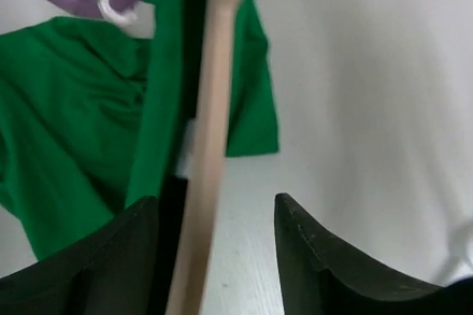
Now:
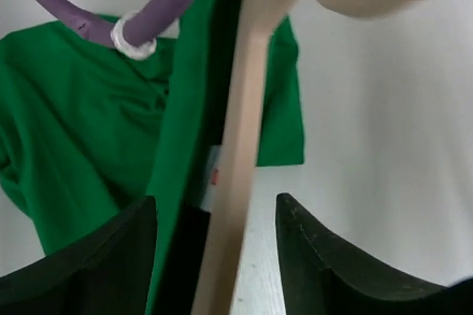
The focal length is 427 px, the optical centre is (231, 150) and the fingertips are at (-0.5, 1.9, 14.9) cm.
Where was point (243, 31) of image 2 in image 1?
[211, 9]
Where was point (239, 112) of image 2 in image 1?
[209, 90]
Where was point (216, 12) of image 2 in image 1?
out of view
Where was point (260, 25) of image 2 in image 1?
out of view
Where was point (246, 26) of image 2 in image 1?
[213, 3]
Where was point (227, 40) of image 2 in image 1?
[199, 22]
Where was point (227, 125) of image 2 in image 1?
[199, 108]
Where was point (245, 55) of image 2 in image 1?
[213, 29]
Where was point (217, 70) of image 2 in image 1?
[190, 53]
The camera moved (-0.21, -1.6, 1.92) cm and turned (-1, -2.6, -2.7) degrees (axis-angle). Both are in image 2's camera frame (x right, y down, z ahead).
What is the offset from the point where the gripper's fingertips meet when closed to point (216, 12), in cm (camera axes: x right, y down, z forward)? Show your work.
In image 1: out of view, so can't triangulate
Depth by eye ~ 16.6 cm
Right of the camera = (x - centre x) * depth / focal length = (216 - 231) * 16.6 / 427 = -0.6 cm
Down from the camera = (y - centre y) * depth / focal length = (12 - 150) * 16.6 / 427 = -5.4 cm
Offset = (right, down, depth) - fingertips = (-0.6, -5.4, 16.6) - (-0.5, 1.9, 14.9) = (-0.1, -7.3, 1.7) cm
If I closed now, would that point be between the fingertips? no
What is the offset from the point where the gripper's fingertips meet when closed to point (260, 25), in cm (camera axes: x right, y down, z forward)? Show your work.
In image 1: out of view, so can't triangulate
Depth by eye ~ 13.9 cm
Right of the camera = (x - centre x) * depth / focal length = (260 - 231) * 13.9 / 427 = 0.9 cm
Down from the camera = (y - centre y) * depth / focal length = (25 - 150) * 13.9 / 427 = -4.1 cm
Offset = (right, down, depth) - fingertips = (0.9, -4.1, 13.9) - (-0.5, 1.9, 14.9) = (1.4, -6.0, -1.0) cm
If I closed now, would that point be between the fingertips? no
